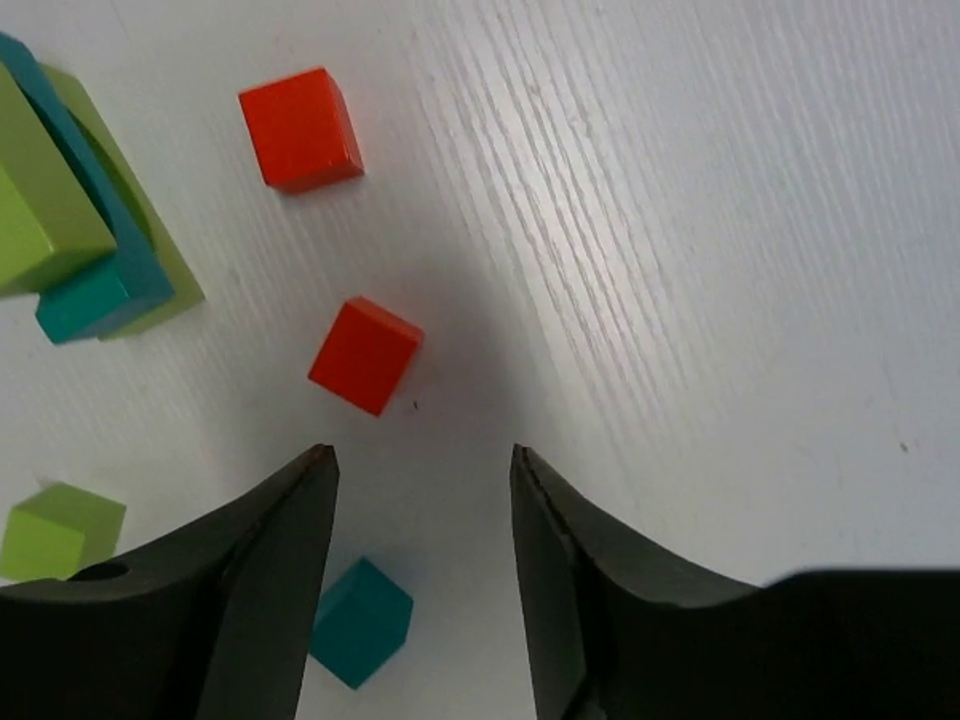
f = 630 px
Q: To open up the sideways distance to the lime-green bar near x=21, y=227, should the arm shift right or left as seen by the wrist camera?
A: right
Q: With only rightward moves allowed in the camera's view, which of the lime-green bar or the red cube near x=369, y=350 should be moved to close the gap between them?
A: the lime-green bar
